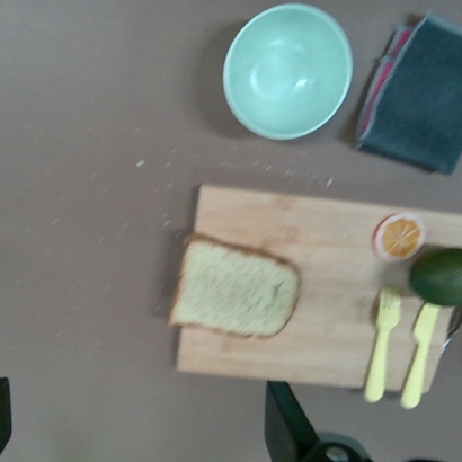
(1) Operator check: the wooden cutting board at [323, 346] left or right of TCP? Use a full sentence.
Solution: To bring the tool in line with the wooden cutting board at [323, 346], nudge it right.
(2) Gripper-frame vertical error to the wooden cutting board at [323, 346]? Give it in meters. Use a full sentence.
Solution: In the gripper frame, the vertical correction needed to align with the wooden cutting board at [323, 346] is 0.125 m down.
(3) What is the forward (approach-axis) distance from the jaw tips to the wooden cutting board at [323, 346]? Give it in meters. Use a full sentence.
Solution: To be level with the wooden cutting board at [323, 346], the gripper must still advance 0.363 m.
